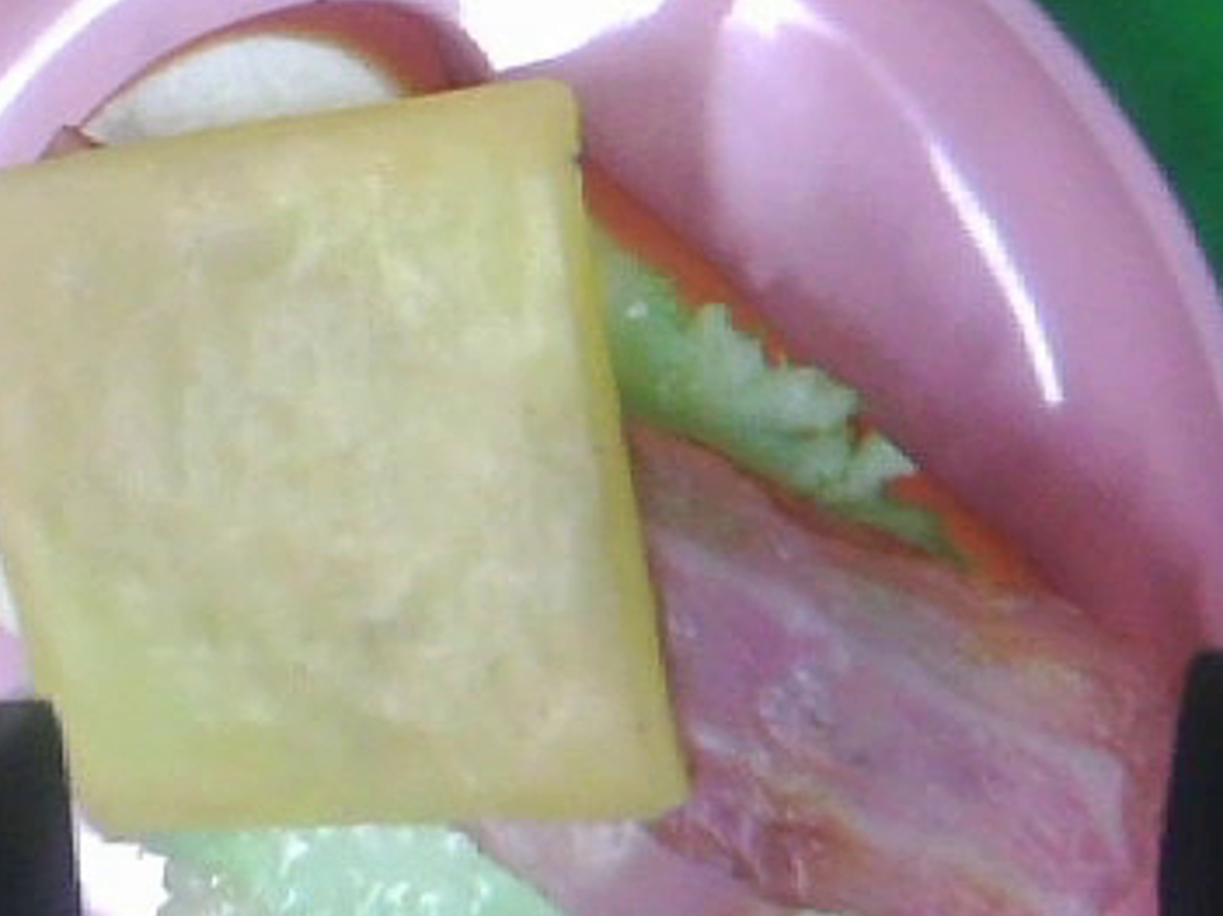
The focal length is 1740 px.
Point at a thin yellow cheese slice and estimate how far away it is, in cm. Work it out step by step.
Location: (287, 381)
Opposite edges: (241, 125), (355, 819)
Apparent size = sqrt((355 - 241)^2 + (819 - 125)^2) = 703 px
True size ≈ 8.3 cm
Depth = focal length * true size / apparent size = 1740 * 8.3 / 703 = 20.5 cm
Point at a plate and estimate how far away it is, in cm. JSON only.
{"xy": [806, 64], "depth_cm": 20.4}
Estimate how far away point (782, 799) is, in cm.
19.9
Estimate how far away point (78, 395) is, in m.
0.202
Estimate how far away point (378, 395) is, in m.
0.191
